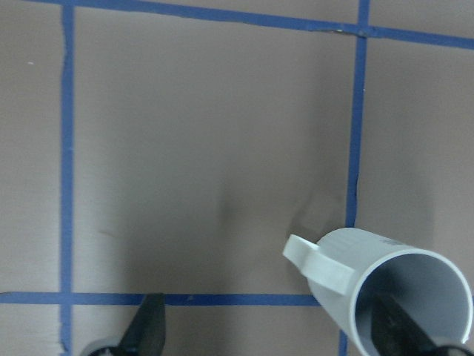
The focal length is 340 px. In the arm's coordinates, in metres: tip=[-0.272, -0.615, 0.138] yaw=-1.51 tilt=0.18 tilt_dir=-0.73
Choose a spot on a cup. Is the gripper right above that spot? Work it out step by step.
Cup: at (426, 285)
Where the gripper would land: (234, 248)
Offset right in the picture ≈ 0.133 m
Offset up in the picture ≈ -0.022 m
Picture right, in the arm's axes = (cos(yaw), sin(yaw)) = (cos(-1.51), sin(-1.51)) = (0.061, -0.998)
Picture up, in the arm's axes = (-sin(yaw), cos(yaw)) = (0.998, 0.061)
Move = offset right * picture right + offset up * picture up = 0.133 * (0.061, -0.998) + (-0.022) * (0.998, 0.061) = (-0.014, -0.134) m
Target = tip + move = (-0.272, -0.615) + (-0.014, -0.134) = (-0.286, -0.749) m
Distance to move = sqrt((-0.014)^2 + (-0.134)^2) = 0.135 m
Lined up (within 0.02 m)? 0.135 >= 0.02, so no
